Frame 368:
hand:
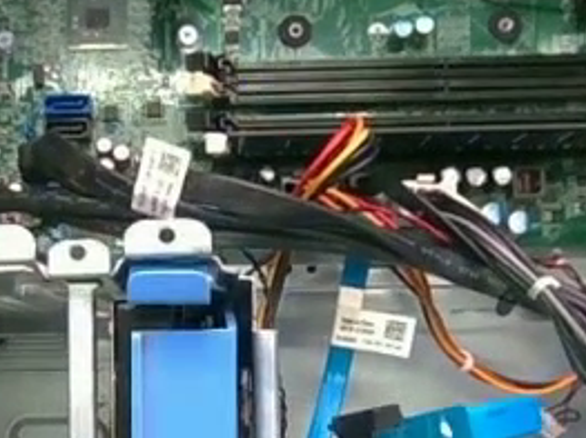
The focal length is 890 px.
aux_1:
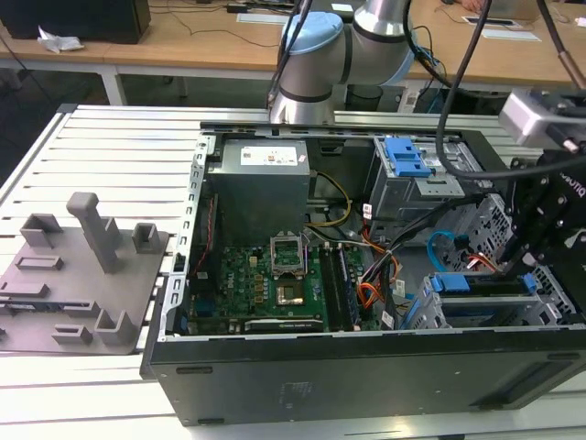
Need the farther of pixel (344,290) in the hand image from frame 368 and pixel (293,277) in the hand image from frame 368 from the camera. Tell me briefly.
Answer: It would be pixel (293,277) in the hand image from frame 368.
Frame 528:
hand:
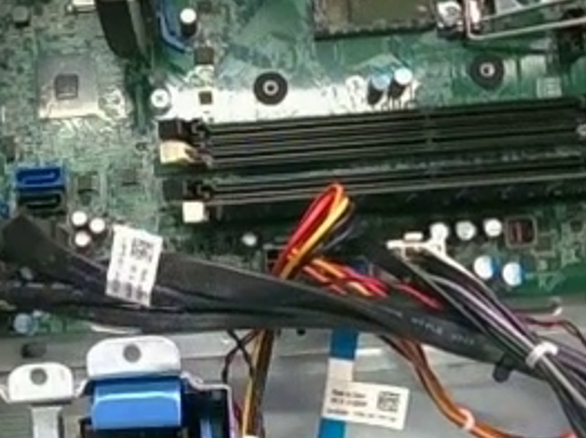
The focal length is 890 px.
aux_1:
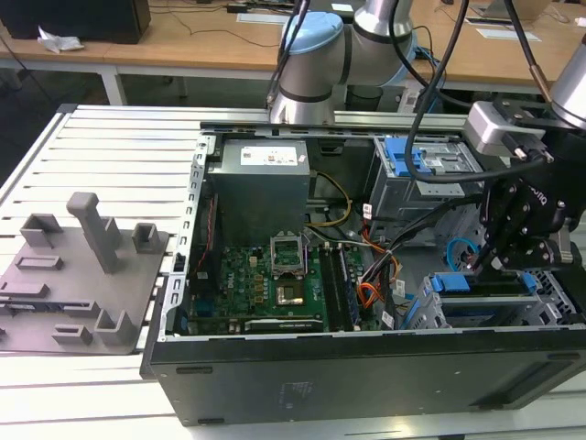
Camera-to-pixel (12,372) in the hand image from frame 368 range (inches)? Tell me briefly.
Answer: Its depth is about 12.5 inches.
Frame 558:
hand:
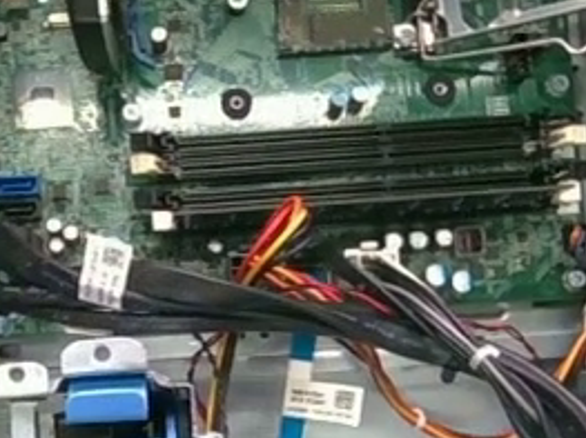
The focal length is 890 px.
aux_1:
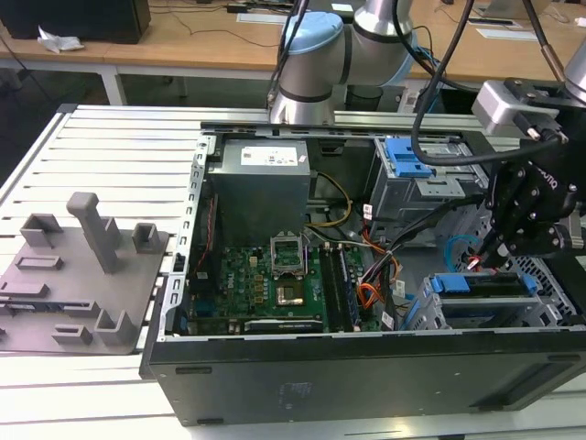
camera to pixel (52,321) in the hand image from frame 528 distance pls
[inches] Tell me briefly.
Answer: The depth is 11.7 inches.
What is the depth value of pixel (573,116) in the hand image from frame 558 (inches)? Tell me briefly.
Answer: 13.2 inches, roughly.
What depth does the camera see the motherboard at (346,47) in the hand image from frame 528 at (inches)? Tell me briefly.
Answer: That's 12.9 inches.
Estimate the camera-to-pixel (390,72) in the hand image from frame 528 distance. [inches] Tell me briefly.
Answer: It's roughly 12.8 inches from the lens.
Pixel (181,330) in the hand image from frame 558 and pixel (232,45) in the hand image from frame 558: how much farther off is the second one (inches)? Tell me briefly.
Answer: Pixel (232,45) in the hand image from frame 558 sits 3.1 inches further back.
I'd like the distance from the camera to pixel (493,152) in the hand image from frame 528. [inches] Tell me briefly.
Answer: About 12.6 inches.
